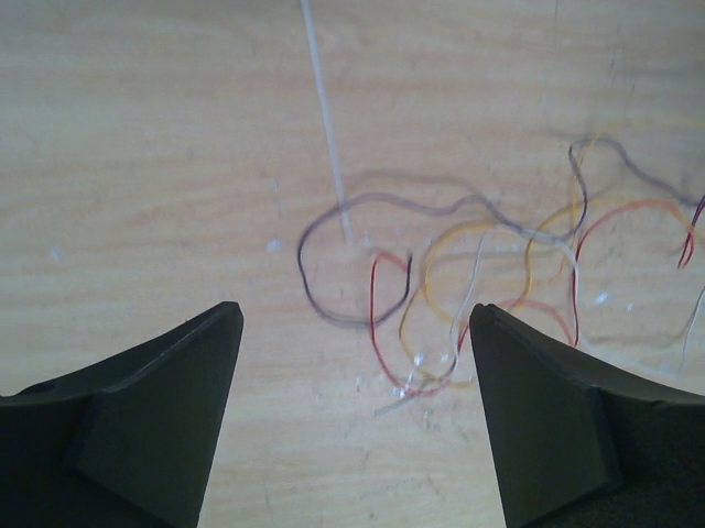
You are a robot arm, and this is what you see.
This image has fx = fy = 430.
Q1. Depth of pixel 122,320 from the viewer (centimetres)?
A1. 30.1cm

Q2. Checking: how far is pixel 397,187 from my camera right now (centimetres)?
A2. 32.9cm

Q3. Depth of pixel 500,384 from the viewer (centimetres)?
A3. 11.6cm

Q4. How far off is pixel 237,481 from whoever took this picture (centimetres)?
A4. 34.6cm

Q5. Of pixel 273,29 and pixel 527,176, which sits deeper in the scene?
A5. Pixel 527,176

